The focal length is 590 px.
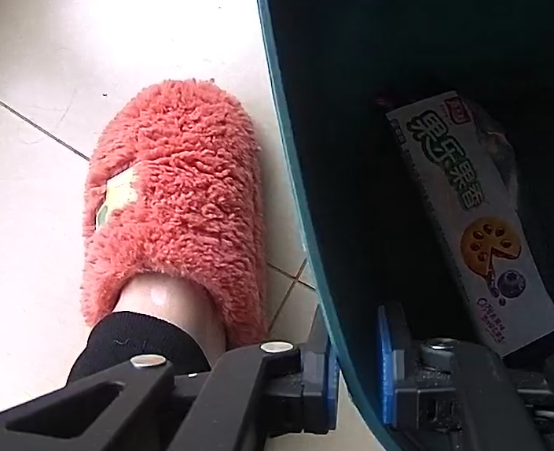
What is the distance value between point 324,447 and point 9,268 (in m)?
0.299

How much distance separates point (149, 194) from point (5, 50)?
277 mm

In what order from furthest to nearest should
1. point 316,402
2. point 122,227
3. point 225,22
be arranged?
point 225,22 → point 122,227 → point 316,402

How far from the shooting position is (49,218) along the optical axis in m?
0.474

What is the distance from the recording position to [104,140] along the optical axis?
16.39 inches

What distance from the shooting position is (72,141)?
0.482m

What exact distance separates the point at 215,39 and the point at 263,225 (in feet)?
0.548

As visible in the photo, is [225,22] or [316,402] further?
[225,22]

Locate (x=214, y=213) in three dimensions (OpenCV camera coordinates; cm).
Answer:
(-3.9, -0.7, 37.3)

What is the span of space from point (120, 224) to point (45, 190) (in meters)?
0.151

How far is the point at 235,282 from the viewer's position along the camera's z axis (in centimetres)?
36.9

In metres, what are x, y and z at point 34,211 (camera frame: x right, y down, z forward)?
(-0.209, -0.009, 0.478)

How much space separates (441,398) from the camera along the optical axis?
9.6 cm

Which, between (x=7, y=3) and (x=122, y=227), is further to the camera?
(x=7, y=3)

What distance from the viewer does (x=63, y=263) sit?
465 mm

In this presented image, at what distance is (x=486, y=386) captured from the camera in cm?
8.6

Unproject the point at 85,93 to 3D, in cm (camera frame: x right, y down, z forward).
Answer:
(-17.0, -11.2, 48.9)

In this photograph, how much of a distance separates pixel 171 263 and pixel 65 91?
0.234 meters

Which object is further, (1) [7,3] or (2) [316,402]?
(1) [7,3]

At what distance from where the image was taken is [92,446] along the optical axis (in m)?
0.072

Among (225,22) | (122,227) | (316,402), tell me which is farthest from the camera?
(225,22)

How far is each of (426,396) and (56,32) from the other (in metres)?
0.516

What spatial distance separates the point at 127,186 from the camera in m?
0.381
